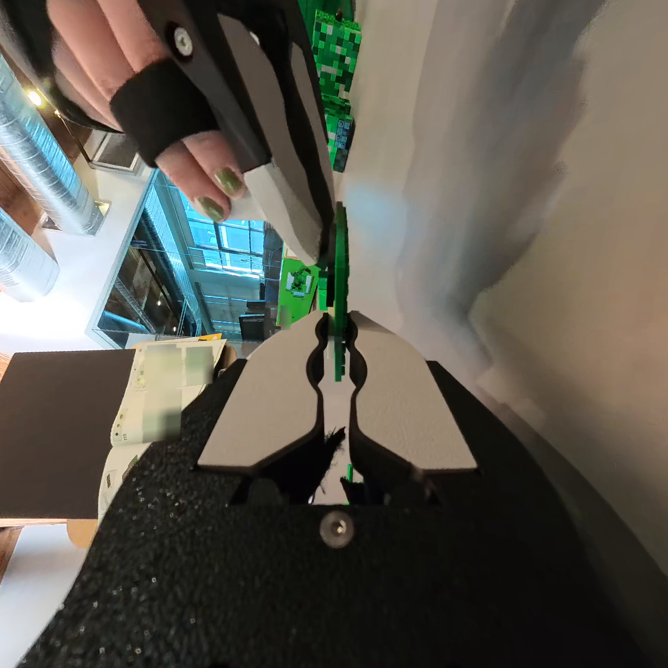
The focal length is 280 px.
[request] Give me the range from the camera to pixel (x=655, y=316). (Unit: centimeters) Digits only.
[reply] 6.4
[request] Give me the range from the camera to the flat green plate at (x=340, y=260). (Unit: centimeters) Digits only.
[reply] 10.2
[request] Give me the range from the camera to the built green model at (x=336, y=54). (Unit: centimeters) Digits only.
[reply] 39.7
